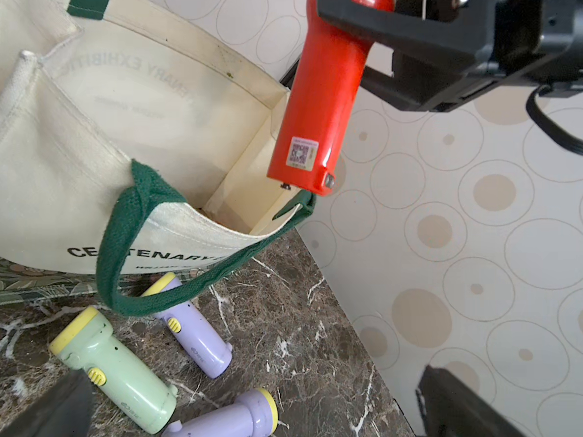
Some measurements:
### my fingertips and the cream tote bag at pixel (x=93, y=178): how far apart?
approximately 0.140 metres

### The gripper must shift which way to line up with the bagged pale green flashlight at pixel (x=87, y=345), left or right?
left

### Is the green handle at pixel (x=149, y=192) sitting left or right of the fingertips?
left

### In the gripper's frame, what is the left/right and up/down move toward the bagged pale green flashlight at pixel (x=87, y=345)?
left: 0.142 metres, then down: 0.141 metres

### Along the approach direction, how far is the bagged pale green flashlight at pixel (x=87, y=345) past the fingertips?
approximately 0.136 metres

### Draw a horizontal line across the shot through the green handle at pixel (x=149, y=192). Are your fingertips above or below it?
below

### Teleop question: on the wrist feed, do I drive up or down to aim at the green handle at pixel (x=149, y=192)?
up

